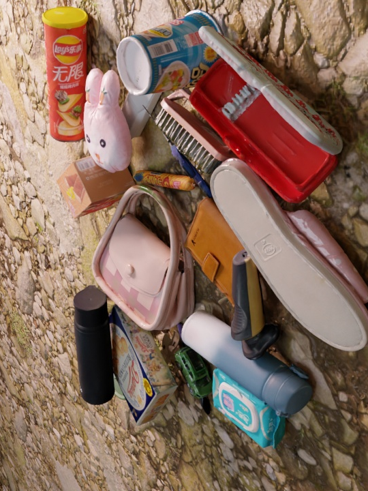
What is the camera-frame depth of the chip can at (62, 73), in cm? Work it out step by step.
Edge pixels: (64, 6), (64, 141)
Actual size across the view ≈ 22.6 cm
Apparent size = 141 − 6 = 135 px
Focal length ≈ 630 px
Distance from the camera = focal length × actual size / apparent size = 630 × 22.6 / 135 = 105.5 cm
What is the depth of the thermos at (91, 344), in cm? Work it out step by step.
Edge pixels: (88, 285), (100, 404)
Actual size across the view ≈ 22.3 cm
Apparent size = √((100 − 88)² + (404 − 285)²) = 120 px
Distance from the camera = focal length × actual size / apparent size = 630 × 22.3 / 120 = 117.1 cm
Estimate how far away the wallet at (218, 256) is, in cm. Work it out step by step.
Edge pixels: (204, 197), (231, 301)
Actual size across the view ≈ 15.4 cm
Apparent size = √((231 − 204)² + (301 − 197)²) = 107 px
Distance from the camera = focal length × actual size / apparent size = 630 × 15.4 / 107 = 90.7 cm
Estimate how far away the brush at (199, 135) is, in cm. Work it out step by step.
Edge pixels: (163, 98), (216, 168)
Actual size across the view ≈ 11.5 cm
Apparent size = √((216 − 163)² + (168 − 98)²) = 88 px
Distance from the camera = focal length × actual size / apparent size = 630 × 11.5 / 88 = 82.3 cm
